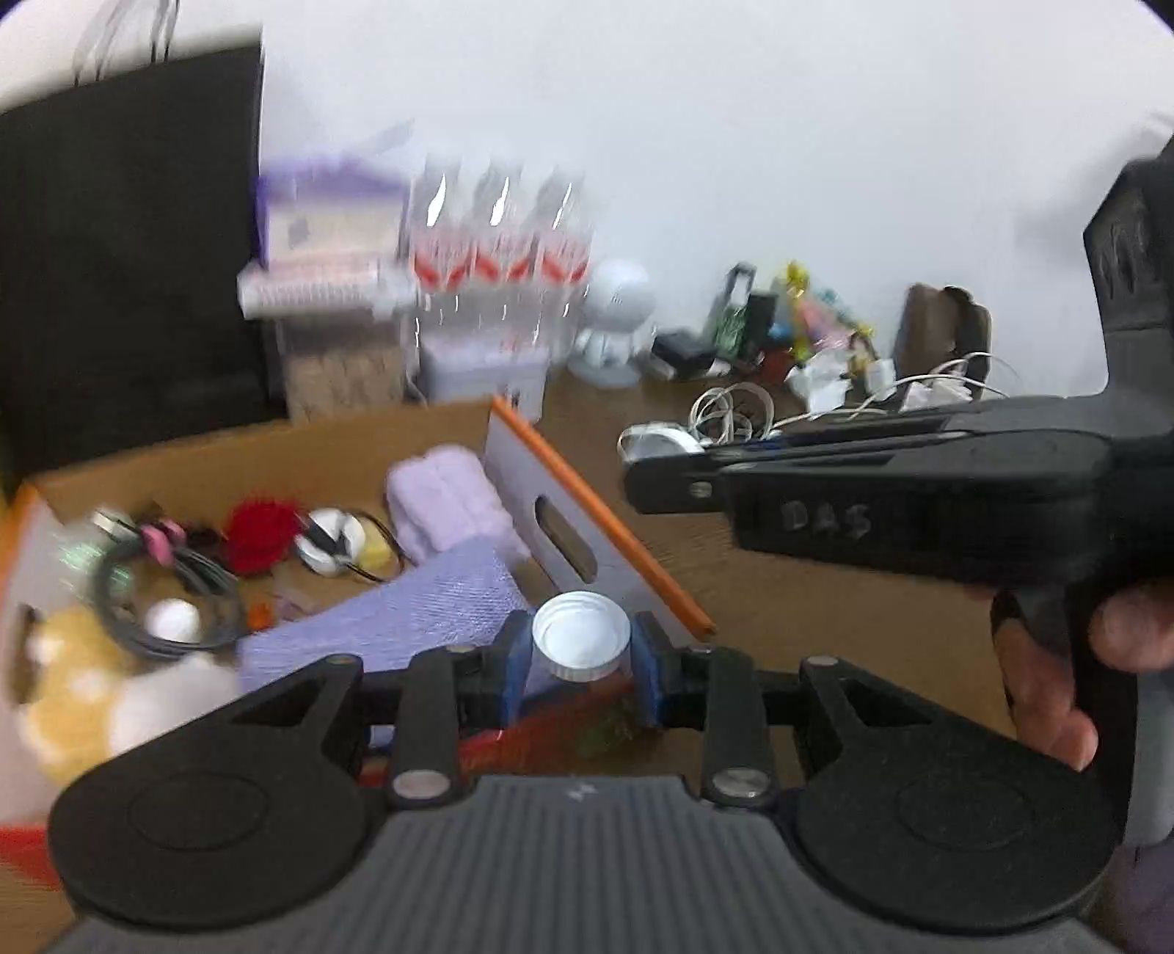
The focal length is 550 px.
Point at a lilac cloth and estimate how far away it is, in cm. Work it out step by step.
Pixel: (441, 500)
Opposite edges: (399, 545), (497, 494)
Apparent span = sqrt((497 - 399)^2 + (545 - 494)^2) = 110 px
Actual span: about 6.5 cm
Depth = focal length * actual span / apparent span = 550 * 6.5 / 110 = 32.5 cm
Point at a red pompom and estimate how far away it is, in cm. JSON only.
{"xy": [261, 536], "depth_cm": 27.0}
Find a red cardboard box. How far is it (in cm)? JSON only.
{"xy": [602, 529], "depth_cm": 27.0}
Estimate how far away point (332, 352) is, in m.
0.373
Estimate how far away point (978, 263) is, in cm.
96.7
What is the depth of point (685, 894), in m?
0.042
